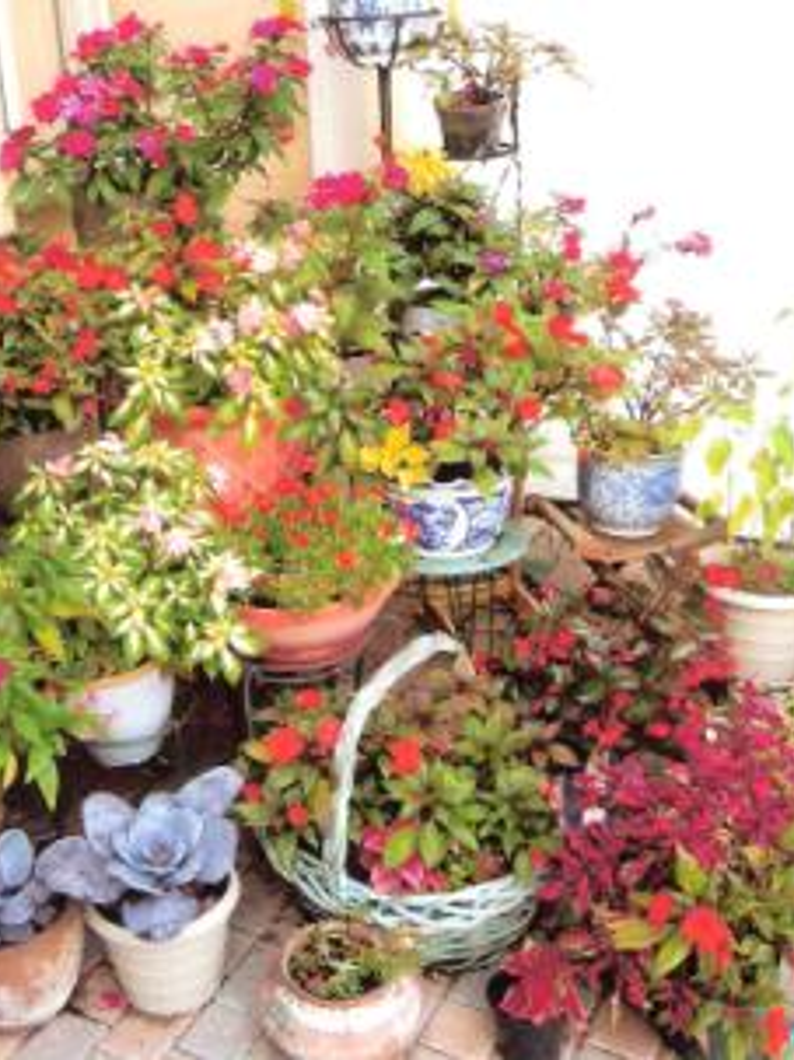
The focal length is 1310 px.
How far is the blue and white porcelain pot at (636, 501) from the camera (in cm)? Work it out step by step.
Edge pixels: (578, 494), (681, 494)
Actual size: about 24.0 cm
Apparent size = 681 - 578 = 103 px
Distance from the camera = focal length * actual size / apparent size = 1310 * 24.0 / 103 = 305.2 cm
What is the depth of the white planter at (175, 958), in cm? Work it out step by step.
Edge pixels: (86, 924), (241, 884)
Actual size: about 30.8 cm
Apparent size = sqrt((241 - 86)^2 + (924 - 884)^2) = 160 px
Distance from the camera = focal length * actual size / apparent size = 1310 * 30.8 / 160 = 252.2 cm
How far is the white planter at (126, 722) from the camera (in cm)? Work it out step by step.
Edge pixels: (129, 670), (129, 767)
Actual size: about 21.1 cm
Apparent size = 767 - 670 = 97 px
Distance from the camera = focal length * actual size / apparent size = 1310 * 21.1 / 97 = 285.0 cm
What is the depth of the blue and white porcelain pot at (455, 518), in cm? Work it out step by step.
Edge pixels: (398, 498), (512, 498)
Actual size: about 25.7 cm
Apparent size = 512 - 398 = 114 px
Distance from the camera = focal length * actual size / apparent size = 1310 * 25.7 / 114 = 295.3 cm
